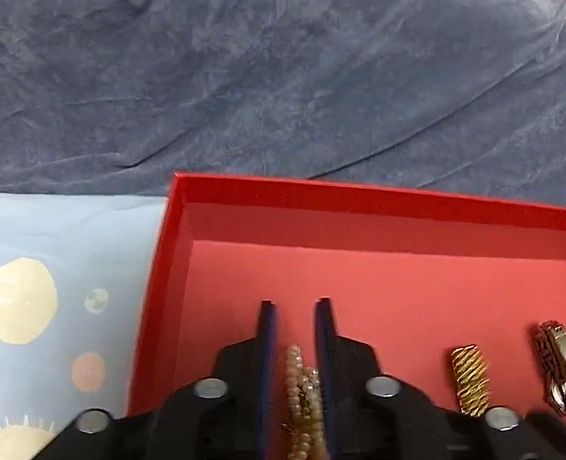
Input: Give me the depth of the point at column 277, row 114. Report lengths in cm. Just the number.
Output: 60.9
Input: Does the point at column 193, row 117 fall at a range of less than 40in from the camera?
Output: Yes
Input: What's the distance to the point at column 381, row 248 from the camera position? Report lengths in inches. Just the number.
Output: 7.2
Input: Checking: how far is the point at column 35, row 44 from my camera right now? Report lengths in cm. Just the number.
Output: 51.6
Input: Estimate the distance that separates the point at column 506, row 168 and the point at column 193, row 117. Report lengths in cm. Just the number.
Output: 57.9
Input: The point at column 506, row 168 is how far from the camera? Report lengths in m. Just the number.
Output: 0.632
